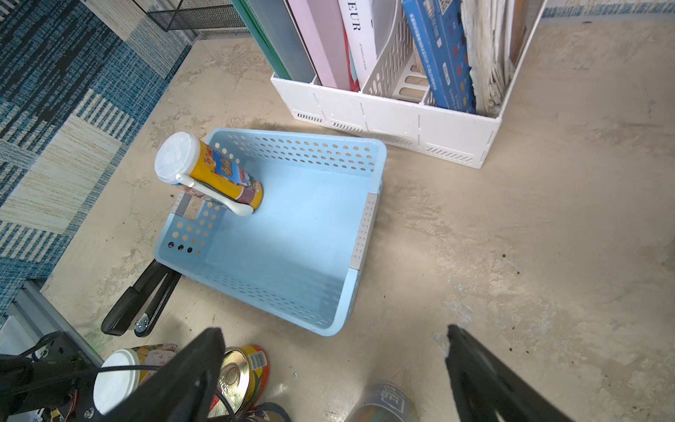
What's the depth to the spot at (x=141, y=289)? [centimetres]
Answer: About 37.4 cm.
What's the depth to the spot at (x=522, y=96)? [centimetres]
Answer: About 33.5 cm.
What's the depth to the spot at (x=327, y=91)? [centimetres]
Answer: About 33.8 cm.
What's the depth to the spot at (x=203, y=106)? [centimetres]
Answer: About 58.0 cm.
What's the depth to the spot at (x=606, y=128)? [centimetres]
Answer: About 28.8 cm.
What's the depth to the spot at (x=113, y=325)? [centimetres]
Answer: About 35.2 cm.
